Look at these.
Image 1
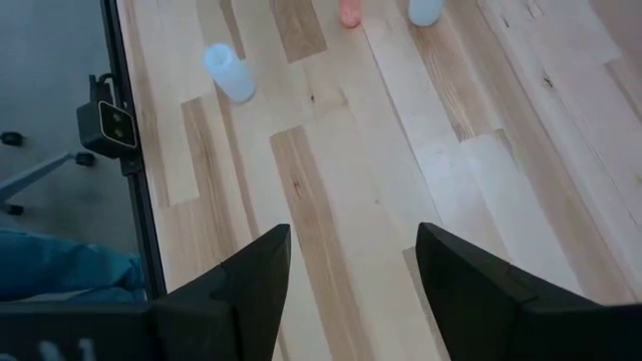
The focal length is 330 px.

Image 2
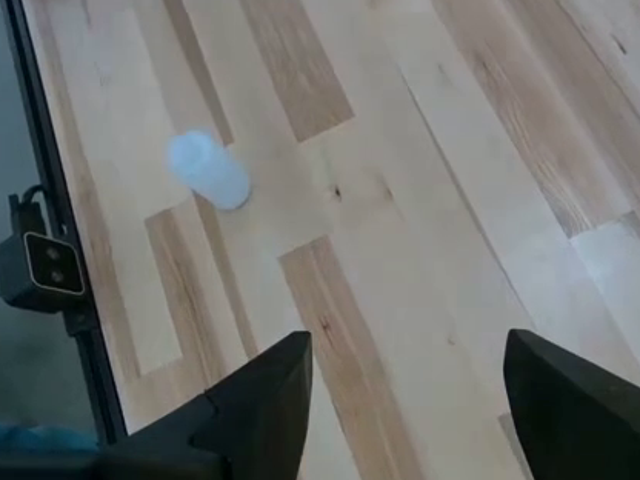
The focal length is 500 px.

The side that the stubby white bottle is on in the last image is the left.
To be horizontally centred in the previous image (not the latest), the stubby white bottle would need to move left.
